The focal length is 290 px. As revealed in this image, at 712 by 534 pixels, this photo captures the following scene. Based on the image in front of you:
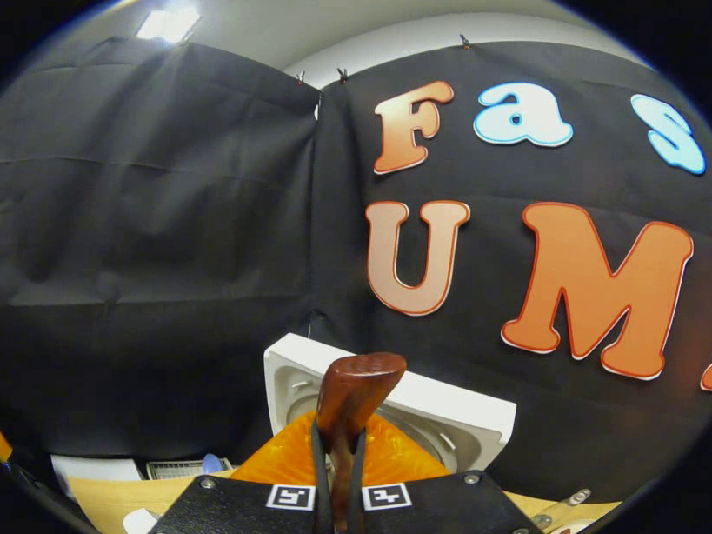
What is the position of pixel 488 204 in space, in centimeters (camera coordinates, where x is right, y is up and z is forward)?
(27.9, 15.1, 53.1)

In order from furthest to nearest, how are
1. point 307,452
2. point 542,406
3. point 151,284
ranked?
point 151,284, point 542,406, point 307,452

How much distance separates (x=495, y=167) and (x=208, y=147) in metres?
0.837

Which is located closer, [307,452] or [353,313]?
[307,452]

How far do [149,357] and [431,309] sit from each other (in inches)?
34.75

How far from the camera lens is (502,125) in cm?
49.6

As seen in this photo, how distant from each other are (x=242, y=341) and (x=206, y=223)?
1.564 ft

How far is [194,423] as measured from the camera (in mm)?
833

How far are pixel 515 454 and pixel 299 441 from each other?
0.623 metres

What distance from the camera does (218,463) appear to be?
0.875 metres

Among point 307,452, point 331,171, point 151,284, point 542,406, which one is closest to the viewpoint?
point 307,452

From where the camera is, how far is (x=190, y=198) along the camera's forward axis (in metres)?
0.718

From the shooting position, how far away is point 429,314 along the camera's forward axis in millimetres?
618

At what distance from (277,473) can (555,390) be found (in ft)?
1.847

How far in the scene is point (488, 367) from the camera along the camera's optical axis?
49.3 cm

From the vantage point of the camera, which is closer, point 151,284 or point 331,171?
point 151,284

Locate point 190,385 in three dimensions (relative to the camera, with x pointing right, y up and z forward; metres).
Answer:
(-0.611, -0.496, 0.820)

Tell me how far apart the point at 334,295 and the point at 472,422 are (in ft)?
2.498

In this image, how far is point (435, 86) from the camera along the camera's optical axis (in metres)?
0.617

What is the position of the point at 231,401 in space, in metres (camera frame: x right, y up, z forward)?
(-0.510, -0.629, 0.951)

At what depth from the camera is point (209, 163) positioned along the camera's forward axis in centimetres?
75.7

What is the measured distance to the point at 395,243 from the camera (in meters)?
0.711

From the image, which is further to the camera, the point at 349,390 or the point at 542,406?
the point at 542,406
